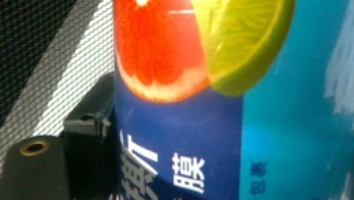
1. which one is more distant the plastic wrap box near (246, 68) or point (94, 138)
point (94, 138)
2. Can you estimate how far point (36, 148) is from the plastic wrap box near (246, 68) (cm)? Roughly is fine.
5 cm
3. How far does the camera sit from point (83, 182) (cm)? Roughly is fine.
8 cm
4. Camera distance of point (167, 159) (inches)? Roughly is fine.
2 in
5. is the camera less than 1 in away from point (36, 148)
no
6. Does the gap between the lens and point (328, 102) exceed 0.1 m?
no
